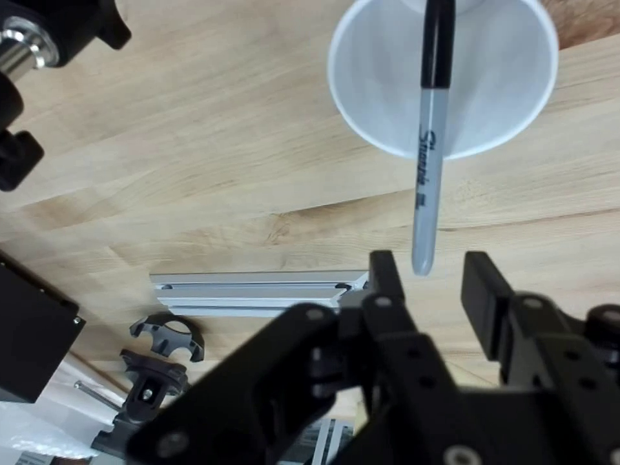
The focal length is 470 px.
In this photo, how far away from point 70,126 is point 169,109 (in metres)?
0.111

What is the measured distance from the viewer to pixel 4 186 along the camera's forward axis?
177mm

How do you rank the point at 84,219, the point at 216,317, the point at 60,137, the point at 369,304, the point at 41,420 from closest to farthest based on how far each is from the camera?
the point at 369,304
the point at 60,137
the point at 84,219
the point at 216,317
the point at 41,420

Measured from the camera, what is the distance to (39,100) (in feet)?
1.392

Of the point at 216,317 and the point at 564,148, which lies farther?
the point at 216,317

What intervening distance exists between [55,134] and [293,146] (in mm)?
232

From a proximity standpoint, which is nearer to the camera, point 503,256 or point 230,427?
point 230,427

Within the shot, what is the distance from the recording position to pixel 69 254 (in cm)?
63.6

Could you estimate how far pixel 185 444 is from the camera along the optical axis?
0.267ft

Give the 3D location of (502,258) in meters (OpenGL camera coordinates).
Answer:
(0.175, -0.023, -0.419)

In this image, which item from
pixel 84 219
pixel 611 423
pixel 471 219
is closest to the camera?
pixel 611 423

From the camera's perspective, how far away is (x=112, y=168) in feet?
1.542

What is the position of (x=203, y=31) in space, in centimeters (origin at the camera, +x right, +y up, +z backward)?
(-7.1, 13.5, -32.6)

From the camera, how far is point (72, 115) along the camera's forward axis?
0.428m

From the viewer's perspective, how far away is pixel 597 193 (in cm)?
33.6

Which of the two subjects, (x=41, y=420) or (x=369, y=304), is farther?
(x=41, y=420)

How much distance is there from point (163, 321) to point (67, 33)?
0.553 m

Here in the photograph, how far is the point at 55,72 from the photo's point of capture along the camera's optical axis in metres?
0.392

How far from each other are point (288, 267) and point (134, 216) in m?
0.175

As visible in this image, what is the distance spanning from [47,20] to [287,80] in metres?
0.177

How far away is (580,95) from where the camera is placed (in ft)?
0.930

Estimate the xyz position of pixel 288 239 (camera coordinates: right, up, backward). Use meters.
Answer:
(-0.021, -0.008, -0.486)

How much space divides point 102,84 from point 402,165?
246mm
